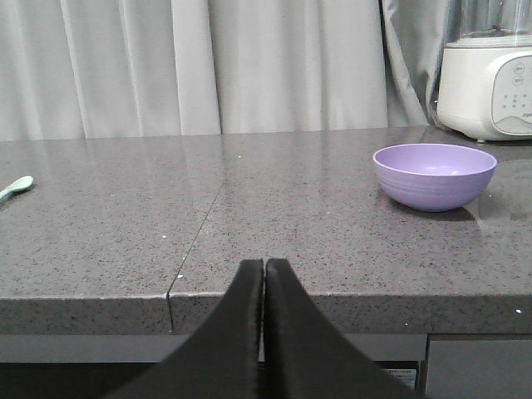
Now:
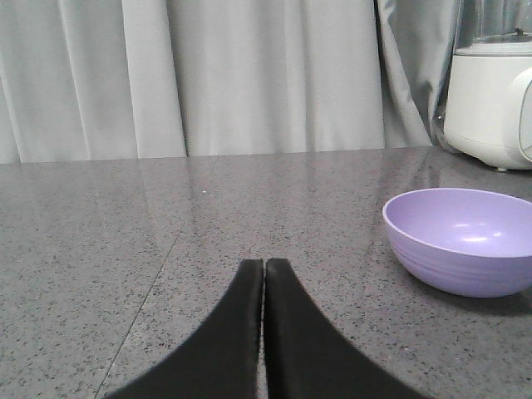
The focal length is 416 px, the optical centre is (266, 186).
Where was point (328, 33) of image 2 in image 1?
[341, 30]
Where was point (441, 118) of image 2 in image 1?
[436, 101]
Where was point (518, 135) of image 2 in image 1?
[491, 111]
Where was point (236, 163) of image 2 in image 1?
[263, 138]
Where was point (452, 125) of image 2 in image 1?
[442, 106]
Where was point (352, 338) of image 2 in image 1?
[347, 231]
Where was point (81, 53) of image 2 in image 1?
[138, 48]
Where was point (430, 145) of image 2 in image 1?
[427, 125]
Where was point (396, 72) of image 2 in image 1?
[398, 63]
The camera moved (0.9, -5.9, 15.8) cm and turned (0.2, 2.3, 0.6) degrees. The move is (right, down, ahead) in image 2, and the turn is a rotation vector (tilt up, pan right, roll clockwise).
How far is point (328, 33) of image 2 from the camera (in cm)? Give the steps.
Same point in image 1: (341, 30)
Lens distortion: small
Corrected for the turn = (341, 30) rotated by (-0.2, -2.3, -0.6) degrees = (322, 32)
Shift in x = 322 - 328 = -6 px, too small to triangulate
Estimated depth: about 74.5 cm
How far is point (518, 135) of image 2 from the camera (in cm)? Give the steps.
Same point in image 1: (491, 111)
Lens distortion: small
Corrected for the turn = (491, 111) rotated by (-0.2, -2.3, -0.6) degrees = (469, 112)
Shift in x = 469 - 518 = -49 px
Pixels from centre = 469 - 266 = 203 px
Depth = (focal length * move right - pixels from centre * move ahead) / shift = (416 * 0.9 - 203 * 15.8) / (-49) = (374.4 - 3207.4) / (-49) = -2833 / (-49) = 57.8 cm
